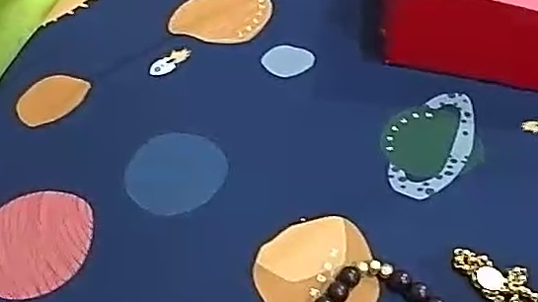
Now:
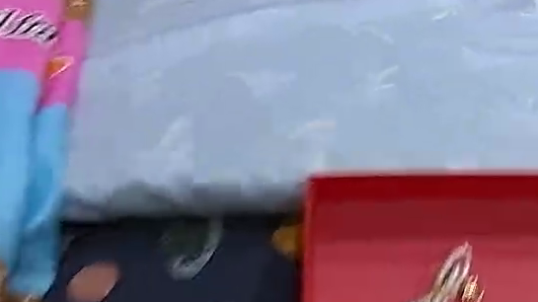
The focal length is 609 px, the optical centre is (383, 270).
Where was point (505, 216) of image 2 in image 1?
out of view
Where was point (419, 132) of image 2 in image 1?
out of view
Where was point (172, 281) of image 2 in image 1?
out of view
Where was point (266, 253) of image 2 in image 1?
out of view
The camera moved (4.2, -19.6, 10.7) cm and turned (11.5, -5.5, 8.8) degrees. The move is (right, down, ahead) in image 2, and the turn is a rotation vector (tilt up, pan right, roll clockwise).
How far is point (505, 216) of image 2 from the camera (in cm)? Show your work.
Same point in image 1: out of view, so can't triangulate
Depth by eye ≈ 33.9 cm
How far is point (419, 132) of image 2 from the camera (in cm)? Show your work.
Same point in image 1: out of view, so can't triangulate
Depth by eye ≈ 36.6 cm
